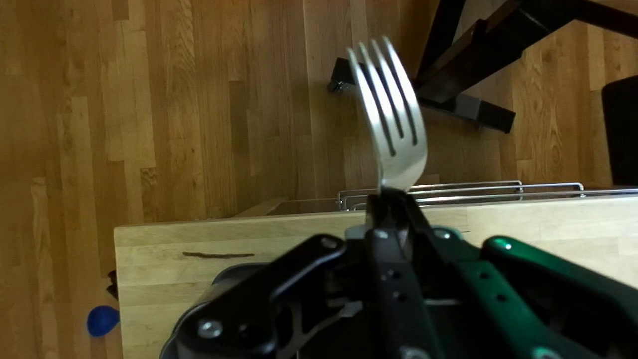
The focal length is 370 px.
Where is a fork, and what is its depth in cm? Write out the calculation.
Position in the image: (397, 127)
Endpoints: (368, 120), (419, 108)
Size in pixels = √((419 - 368)² + (120 - 108)²) = 52 px
True size ≈ 2.2 cm
Distance = focal length · true size / size in pixels = 370 · 2.2 / 52 = 15.7 cm
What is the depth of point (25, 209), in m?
1.328
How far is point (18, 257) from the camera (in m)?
1.328
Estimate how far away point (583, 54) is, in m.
1.305
